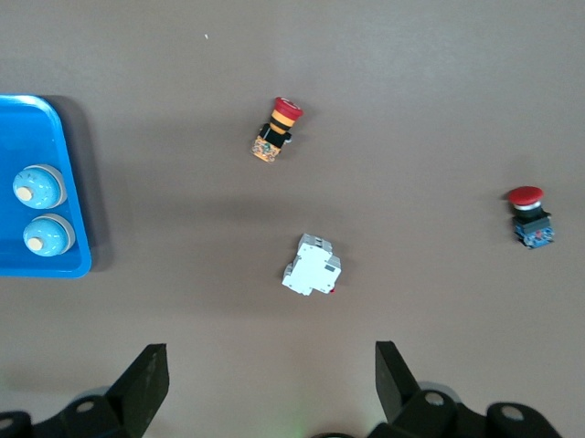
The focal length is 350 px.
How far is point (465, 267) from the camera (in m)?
0.52
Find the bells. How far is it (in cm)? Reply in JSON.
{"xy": [38, 186], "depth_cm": 47.5}
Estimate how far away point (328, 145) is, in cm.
46.7
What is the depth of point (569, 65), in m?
0.41
